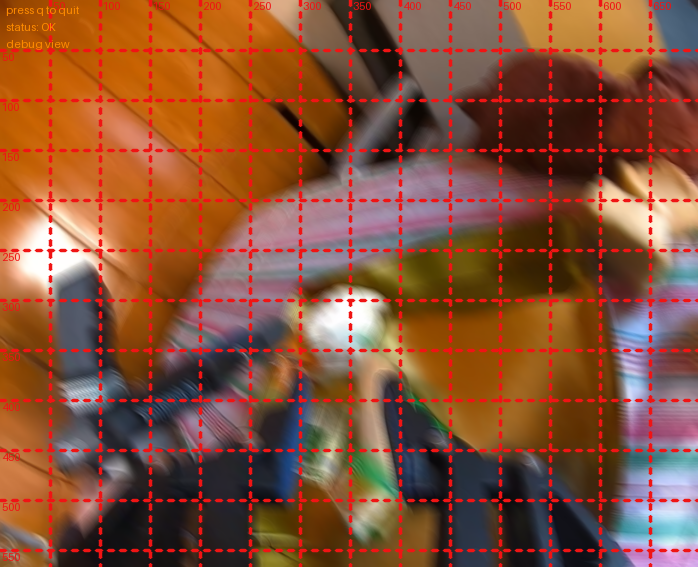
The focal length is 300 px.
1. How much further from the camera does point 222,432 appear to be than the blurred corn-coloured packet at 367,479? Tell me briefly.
It's 16.6 centimetres deeper.
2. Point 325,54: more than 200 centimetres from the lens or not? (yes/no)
no
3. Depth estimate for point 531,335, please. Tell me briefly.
The camera is 19.5 centimetres from point 531,335.
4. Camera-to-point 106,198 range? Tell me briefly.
Maybe 64.0 centimetres.
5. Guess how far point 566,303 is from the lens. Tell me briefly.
The camera is 18.7 centimetres from point 566,303.
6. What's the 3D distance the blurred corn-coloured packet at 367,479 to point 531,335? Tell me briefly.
They're about 15.9 centimetres apart.
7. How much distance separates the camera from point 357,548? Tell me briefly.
Estimated at 16.9 centimetres.
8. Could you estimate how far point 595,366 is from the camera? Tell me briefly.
The camera is 14.8 centimetres from point 595,366.
